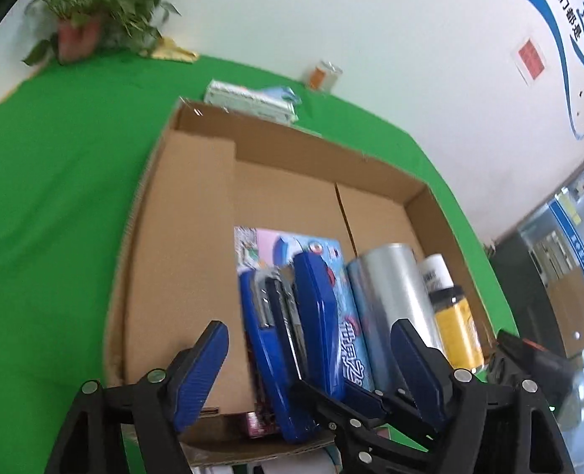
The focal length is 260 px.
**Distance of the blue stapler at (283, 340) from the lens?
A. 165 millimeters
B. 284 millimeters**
A

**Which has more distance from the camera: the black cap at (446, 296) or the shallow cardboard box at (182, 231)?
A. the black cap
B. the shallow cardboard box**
A

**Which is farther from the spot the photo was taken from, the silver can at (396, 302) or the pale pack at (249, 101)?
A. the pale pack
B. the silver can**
A

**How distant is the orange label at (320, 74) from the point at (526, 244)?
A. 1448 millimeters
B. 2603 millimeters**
B

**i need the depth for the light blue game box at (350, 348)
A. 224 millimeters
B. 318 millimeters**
A

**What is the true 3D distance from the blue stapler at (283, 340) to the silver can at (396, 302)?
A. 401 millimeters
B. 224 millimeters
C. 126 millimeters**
C

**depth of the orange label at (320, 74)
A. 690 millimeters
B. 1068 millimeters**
A

